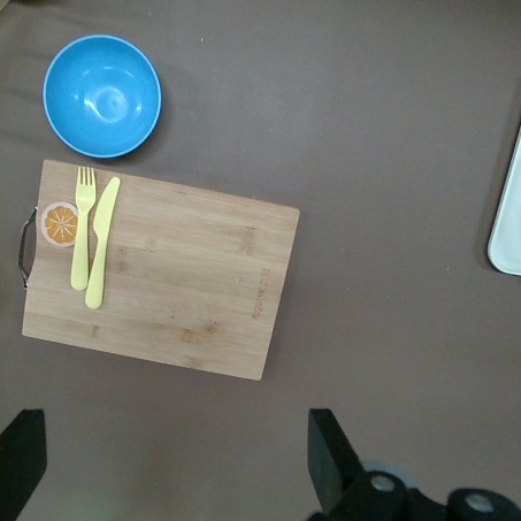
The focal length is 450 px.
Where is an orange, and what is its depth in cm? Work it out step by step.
Pixel: (58, 222)
Opposite edges: (54, 244), (63, 201)
Apparent size = √((63 - 54)² + (244 - 201)²) = 44 px
Physical size ≈ 5.6 cm
Distance from the camera = focal length × physical size / apparent size = 450 × 5.6 / 44 = 57.3 cm
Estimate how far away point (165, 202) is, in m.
0.564
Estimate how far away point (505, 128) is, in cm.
55.8
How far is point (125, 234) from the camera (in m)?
0.571
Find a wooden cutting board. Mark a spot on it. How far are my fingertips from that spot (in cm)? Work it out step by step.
Where the fingertips would meet: at (178, 418), depth ≈ 16.4 cm
Wooden cutting board: at (198, 257), depth ≈ 57.5 cm
Forward = object depth - fingertip depth = 57.5 - 16.4 = 41.1 cm
Right of the fingertips ≈ 0.0 cm
Down from the fingertips ≈ -5.3 cm
Straight-line distance = √(forward² + right² + down²) = √(41.1² + 0.0² + (-5.3)²) = 41.4 cm
